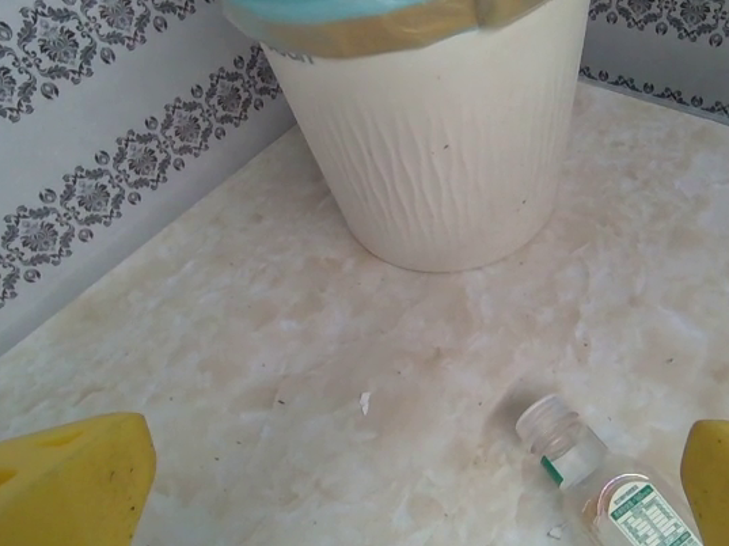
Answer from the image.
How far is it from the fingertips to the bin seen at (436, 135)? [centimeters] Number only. 27.9
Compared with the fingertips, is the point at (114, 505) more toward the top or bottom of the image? bottom
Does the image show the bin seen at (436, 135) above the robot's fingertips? yes
